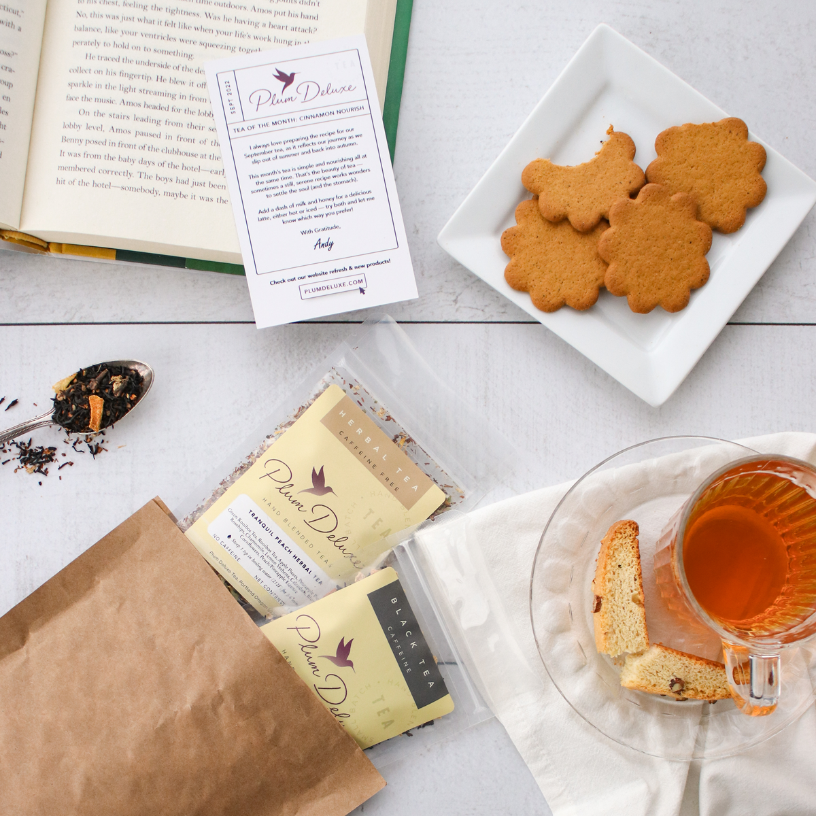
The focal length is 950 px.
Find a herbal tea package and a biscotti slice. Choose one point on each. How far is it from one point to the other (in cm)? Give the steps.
Herbal tea package: pixel (342, 473), depth ≈ 45.1 cm
Biscotti slice: pixel (620, 593), depth ≈ 42.2 cm
Offset across the image ≈ 13.6 cm
Depth offset = 45.1 - 42.2 = 2.9 cm
Total distance = sqrt(offset across the image^2 + depth offset^2) = sqrt(13.6^2 + 2.9^2) = 13.9 cm
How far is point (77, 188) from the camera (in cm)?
44.3
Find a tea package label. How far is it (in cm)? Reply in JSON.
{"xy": [313, 507], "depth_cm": 45.3}
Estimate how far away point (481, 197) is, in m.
0.450
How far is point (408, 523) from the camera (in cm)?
45.1
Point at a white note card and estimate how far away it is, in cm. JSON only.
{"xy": [309, 181], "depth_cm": 44.8}
